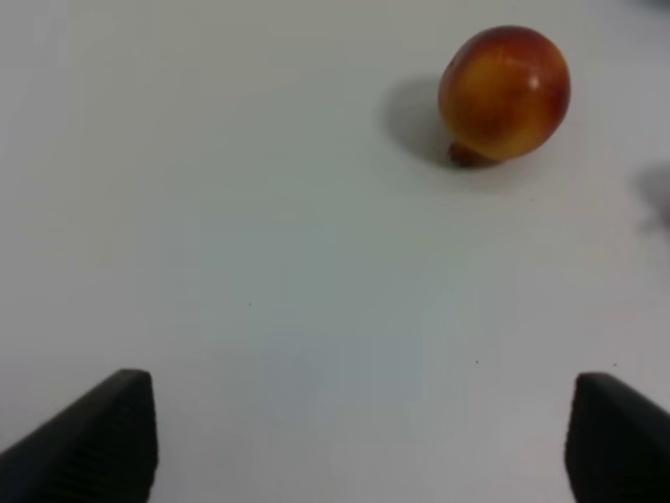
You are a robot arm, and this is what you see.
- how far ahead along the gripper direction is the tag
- not visible
